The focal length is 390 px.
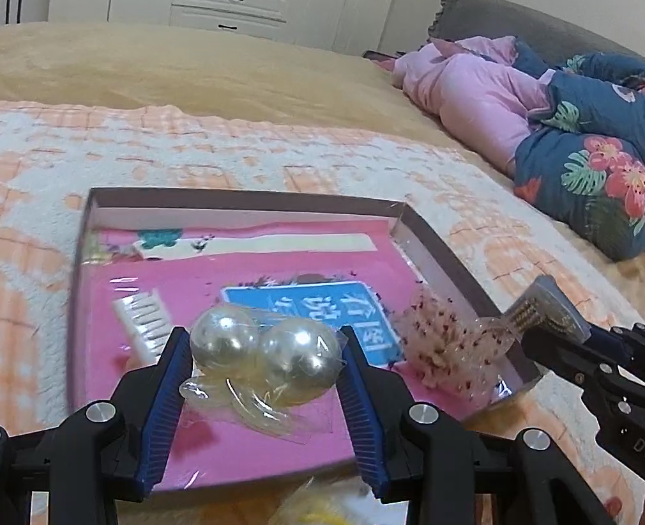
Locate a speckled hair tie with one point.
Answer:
[441, 341]

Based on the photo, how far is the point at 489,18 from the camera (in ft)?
5.21

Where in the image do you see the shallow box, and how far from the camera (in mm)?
[438, 257], 363 mm

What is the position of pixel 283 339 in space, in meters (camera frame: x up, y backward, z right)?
(-0.020, -0.101, -0.010)

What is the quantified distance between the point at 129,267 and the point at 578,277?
0.57m

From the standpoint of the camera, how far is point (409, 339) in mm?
256

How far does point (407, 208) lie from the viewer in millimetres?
395

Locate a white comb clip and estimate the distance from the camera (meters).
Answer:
(143,327), 0.183 meters

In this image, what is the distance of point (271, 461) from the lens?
189 millimetres

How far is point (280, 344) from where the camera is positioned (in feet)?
0.33

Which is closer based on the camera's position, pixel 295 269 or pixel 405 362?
pixel 405 362

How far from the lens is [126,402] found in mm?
75

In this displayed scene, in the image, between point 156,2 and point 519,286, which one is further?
point 156,2

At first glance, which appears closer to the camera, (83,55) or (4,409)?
(4,409)

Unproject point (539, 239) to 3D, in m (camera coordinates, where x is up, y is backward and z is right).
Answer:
(0.031, -0.549, 0.342)

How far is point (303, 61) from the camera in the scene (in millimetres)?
1184

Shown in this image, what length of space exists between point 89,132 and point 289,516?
0.44 metres

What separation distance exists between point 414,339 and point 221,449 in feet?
0.46

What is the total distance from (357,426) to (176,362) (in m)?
0.05

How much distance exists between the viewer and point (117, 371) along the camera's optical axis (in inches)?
7.65
